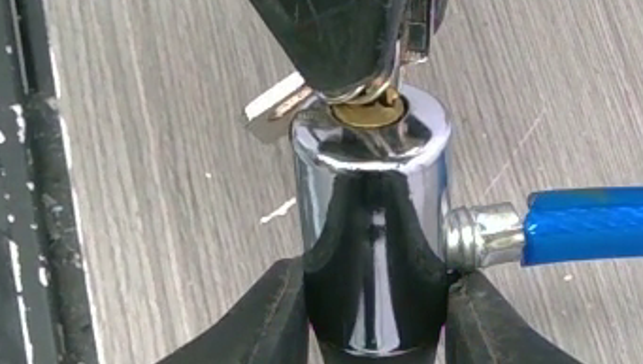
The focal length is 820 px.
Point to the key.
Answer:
(272, 106)

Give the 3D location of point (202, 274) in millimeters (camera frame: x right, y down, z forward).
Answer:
(-40, 32, 289)

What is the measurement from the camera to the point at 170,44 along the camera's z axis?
312 mm

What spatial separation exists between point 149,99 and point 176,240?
0.054 metres

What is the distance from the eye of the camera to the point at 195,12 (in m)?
0.318

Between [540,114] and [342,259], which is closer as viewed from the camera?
[342,259]

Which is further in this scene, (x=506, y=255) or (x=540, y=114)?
(x=540, y=114)

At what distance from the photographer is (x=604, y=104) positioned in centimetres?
33.1

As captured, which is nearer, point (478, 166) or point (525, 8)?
point (478, 166)

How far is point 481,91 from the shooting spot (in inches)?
12.78

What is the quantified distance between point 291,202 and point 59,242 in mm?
81

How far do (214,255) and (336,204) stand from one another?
179 millimetres

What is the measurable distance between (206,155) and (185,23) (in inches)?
2.11

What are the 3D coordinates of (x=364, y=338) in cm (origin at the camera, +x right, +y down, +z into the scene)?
(0.7, 2.5, 13.2)

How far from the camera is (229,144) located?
304mm

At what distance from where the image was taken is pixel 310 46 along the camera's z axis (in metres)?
0.112

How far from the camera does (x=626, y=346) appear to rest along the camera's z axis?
0.302 metres

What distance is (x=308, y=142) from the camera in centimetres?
11.7
